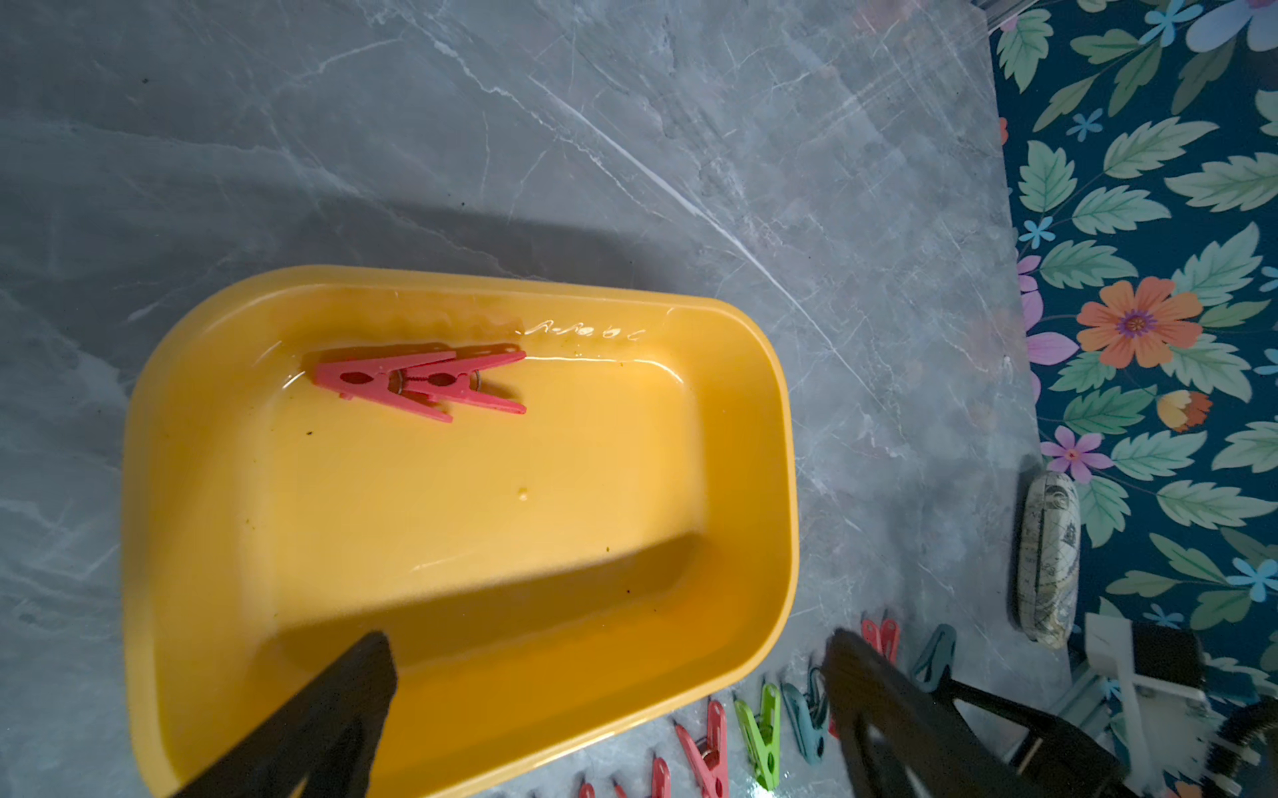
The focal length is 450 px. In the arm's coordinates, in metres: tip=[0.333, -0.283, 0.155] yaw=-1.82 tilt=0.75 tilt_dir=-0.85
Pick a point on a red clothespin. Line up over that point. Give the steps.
Red clothespin: at (406, 380)
Going straight down, the gripper lands at: (486, 549)
Offset right in the image ≈ -0.039 m
Offset up in the image ≈ 0.072 m
Image right, in the arm's axes = (cos(yaw), sin(yaw)) = (cos(-1.82), sin(-1.82)) = (-0.247, -0.969)
Image up, in the arm's axes = (-sin(yaw), cos(yaw)) = (0.969, -0.247)
Move = offset right * image right + offset up * image up = -0.039 * (-0.247, -0.969) + 0.072 * (0.969, -0.247) = (0.079, 0.020) m
Goal = tip + move = (0.333, -0.283) + (0.079, 0.020) = (0.412, -0.263) m
Distance to move = sqrt(0.079^2 + 0.020^2) = 0.081 m
Lined up before moving (within 0.02 m)? 0.081 >= 0.02, so no
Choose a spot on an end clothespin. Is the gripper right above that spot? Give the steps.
End clothespin: at (761, 729)
Going straight down, the gripper lands at: (486, 549)
Offset right in the image ≈ 0.176 m
Offset up in the image ≈ -0.119 m
Image right, in the arm's axes = (cos(yaw), sin(yaw)) = (cos(-1.82), sin(-1.82)) = (-0.247, -0.969)
Image up, in the arm's axes = (-sin(yaw), cos(yaw)) = (0.969, -0.247)
Move = offset right * image right + offset up * image up = 0.176 * (-0.247, -0.969) + (-0.119) * (0.969, -0.247) = (-0.159, -0.141) m
Goal = tip + move = (0.333, -0.283) + (-0.159, -0.141) = (0.174, -0.424) m
Distance to move = sqrt((-0.159)^2 + (-0.141)^2) = 0.213 m
Lined up (within 0.02 m)? 0.213 >= 0.02, so no
